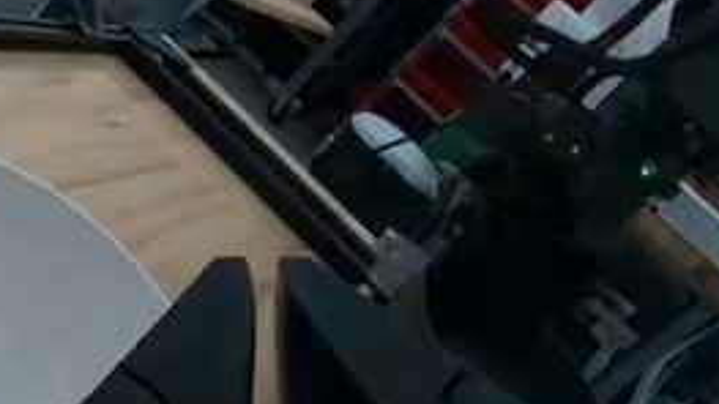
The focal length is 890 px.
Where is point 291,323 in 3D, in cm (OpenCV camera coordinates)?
(-0.7, 1.2, 9.0)

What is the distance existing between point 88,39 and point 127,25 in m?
0.090

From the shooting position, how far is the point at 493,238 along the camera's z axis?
1.736 feet

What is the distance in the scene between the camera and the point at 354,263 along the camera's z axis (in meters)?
0.802

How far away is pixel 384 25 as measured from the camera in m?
4.324

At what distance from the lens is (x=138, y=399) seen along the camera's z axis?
67mm

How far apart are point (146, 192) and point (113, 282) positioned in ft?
0.881

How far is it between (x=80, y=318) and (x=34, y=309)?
0.019 metres

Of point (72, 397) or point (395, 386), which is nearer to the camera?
point (395, 386)

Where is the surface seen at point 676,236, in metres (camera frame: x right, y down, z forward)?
(0.791, 0.082, 2.469)

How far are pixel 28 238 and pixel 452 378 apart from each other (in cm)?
29.8

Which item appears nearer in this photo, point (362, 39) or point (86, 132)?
point (86, 132)

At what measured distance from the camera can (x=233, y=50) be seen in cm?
465.8

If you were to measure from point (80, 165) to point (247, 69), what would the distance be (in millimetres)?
4162

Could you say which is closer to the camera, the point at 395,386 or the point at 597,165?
the point at 395,386

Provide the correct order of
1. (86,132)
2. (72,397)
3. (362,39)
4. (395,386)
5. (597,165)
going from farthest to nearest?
(362,39)
(86,132)
(597,165)
(72,397)
(395,386)

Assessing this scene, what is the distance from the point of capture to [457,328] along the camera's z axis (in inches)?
20.97

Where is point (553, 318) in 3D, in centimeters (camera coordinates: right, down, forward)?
(10.6, 6.5, 53.9)

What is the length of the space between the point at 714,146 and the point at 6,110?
1.350 ft

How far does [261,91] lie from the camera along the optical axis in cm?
462.0

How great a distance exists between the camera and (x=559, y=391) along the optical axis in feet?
1.738

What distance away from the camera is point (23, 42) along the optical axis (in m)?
0.645

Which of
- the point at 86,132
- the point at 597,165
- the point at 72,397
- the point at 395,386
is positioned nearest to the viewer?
the point at 395,386
